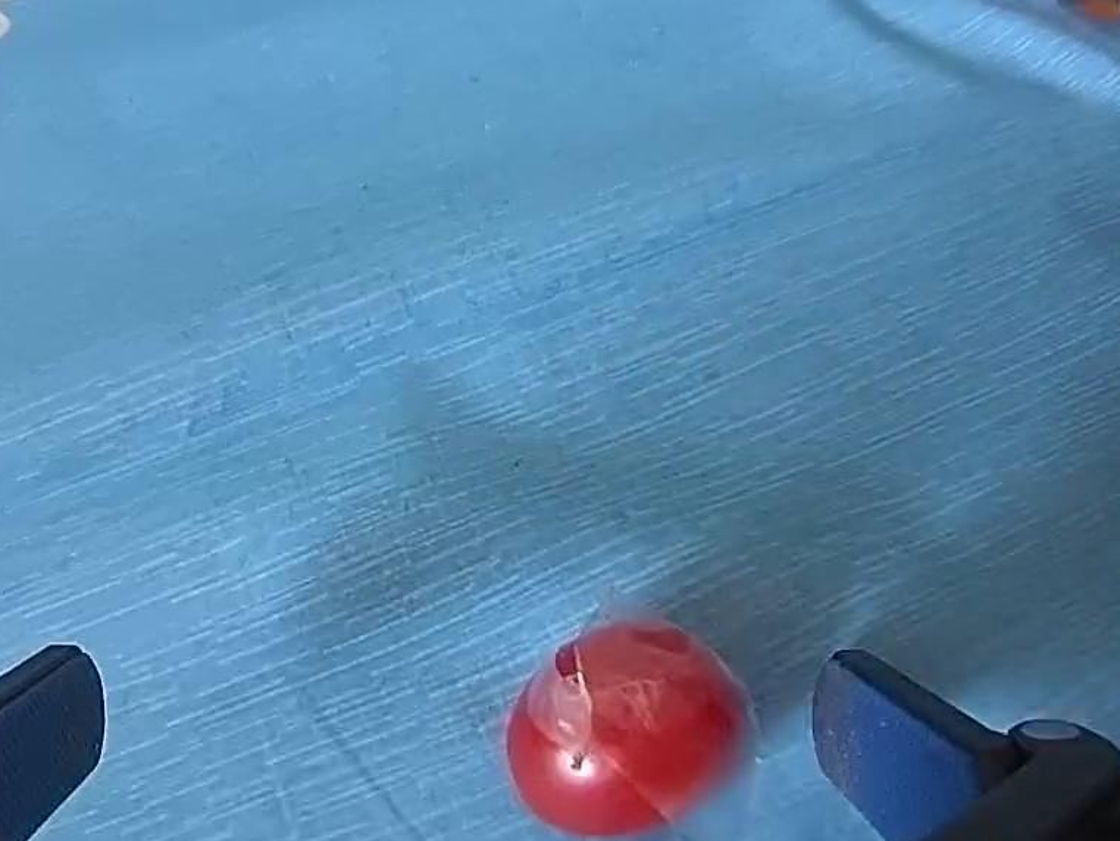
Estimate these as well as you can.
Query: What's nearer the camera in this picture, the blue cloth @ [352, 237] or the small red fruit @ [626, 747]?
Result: The small red fruit is the nearer one.
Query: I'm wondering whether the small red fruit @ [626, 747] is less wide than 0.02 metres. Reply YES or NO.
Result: NO
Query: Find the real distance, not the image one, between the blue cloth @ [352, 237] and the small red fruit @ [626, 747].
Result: Estimated: 12.5 centimetres.
